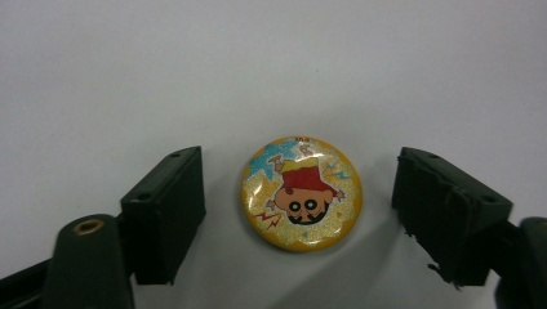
I'd like to know the width of the small round badge. I need it in millimetres. Digits only.
45
The small round badge — depth, in millimetres? Digits only.
106
